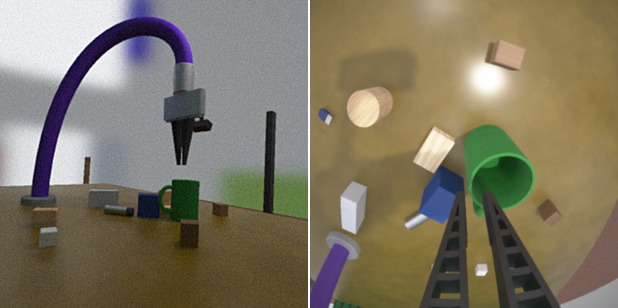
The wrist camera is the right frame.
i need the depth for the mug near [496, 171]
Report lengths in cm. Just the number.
24.5
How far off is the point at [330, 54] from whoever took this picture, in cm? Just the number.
17.9
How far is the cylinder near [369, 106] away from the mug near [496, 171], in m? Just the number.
0.181
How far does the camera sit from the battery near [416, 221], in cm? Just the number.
27.8
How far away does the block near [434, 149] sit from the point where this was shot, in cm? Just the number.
23.1
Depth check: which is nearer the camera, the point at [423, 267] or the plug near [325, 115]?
plug near [325, 115]
